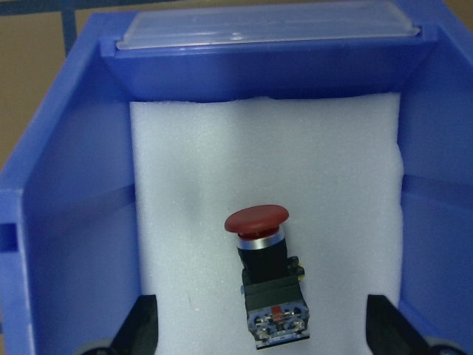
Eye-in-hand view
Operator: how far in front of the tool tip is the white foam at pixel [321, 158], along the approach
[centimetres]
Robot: About 6.8 centimetres.
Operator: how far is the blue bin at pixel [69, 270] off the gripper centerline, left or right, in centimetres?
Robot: Left by 8.4 centimetres.
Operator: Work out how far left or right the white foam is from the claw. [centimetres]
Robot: Right by 4.0 centimetres.
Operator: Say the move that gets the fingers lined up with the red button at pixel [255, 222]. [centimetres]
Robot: Left by 0.3 centimetres, then up by 3.0 centimetres.
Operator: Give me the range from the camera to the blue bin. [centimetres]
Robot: About 14.7 centimetres.
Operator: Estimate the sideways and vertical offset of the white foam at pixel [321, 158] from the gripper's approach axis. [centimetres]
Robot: Right by 4.0 centimetres, then up by 6.3 centimetres.
